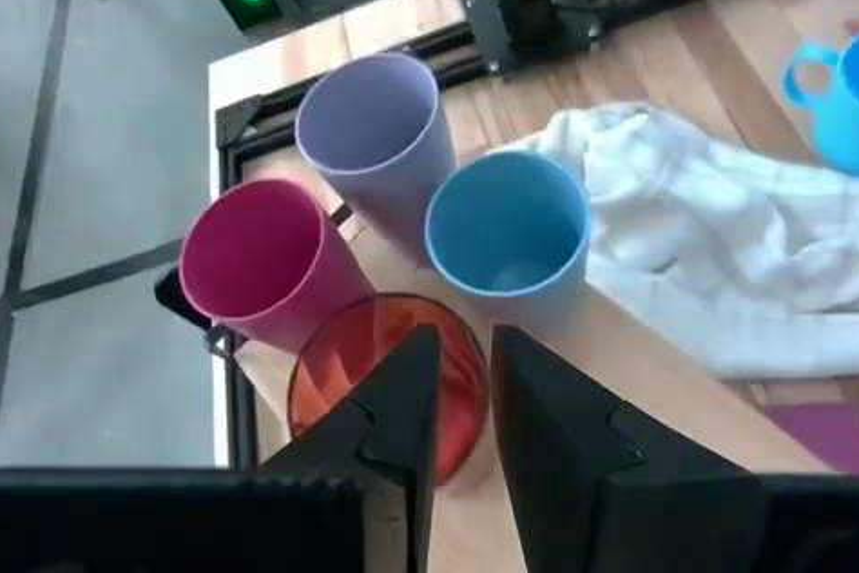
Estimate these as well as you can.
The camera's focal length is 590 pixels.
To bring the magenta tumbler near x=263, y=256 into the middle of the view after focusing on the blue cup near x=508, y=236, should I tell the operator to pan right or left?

Left

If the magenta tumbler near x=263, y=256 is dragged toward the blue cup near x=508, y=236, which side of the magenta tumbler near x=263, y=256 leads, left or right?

Right

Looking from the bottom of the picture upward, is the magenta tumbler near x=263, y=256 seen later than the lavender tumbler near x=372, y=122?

No

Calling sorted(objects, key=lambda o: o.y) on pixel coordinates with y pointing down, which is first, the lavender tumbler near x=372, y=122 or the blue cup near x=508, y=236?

The lavender tumbler

